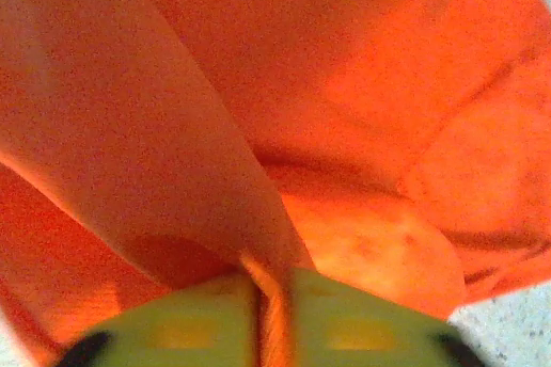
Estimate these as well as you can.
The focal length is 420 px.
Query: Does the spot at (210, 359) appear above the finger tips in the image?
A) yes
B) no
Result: B
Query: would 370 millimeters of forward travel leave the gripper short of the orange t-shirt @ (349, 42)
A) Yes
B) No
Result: B
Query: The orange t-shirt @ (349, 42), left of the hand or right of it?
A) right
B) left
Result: A
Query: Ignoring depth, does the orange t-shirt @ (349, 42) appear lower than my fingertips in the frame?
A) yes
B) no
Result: B
